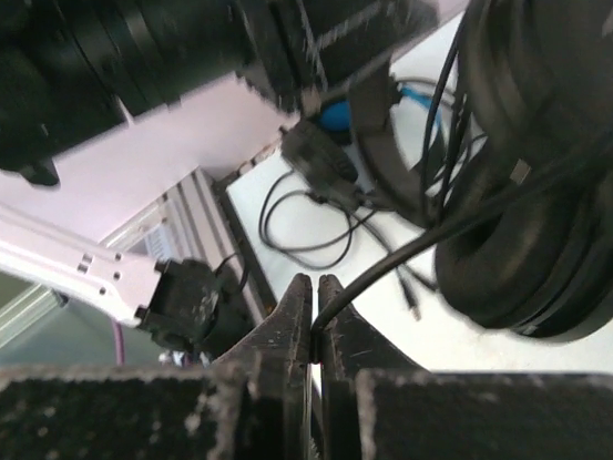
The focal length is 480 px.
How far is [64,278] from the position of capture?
430 millimetres

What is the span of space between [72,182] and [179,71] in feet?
2.00

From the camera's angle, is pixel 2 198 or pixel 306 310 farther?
pixel 2 198

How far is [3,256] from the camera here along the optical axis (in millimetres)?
406

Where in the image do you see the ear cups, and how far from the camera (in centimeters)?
[542,261], 14.1 centimeters

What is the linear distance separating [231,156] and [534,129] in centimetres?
69.5

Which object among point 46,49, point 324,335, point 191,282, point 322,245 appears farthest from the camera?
point 322,245

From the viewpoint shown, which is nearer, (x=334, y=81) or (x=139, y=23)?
(x=139, y=23)

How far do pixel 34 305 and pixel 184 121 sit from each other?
409mm

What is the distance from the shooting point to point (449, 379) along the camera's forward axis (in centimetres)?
3.4

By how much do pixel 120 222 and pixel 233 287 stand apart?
301 mm

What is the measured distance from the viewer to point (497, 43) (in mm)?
128

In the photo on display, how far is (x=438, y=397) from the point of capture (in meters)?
0.03

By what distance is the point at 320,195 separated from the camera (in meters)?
0.60

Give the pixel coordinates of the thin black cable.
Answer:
[382, 266]

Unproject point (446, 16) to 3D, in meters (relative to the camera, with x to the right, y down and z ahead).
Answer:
(0.221, -0.337, 0.742)

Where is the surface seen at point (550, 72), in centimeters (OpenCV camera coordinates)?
(6.2, -4.0, 11.9)

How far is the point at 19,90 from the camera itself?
164mm

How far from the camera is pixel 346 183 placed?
0.55 metres
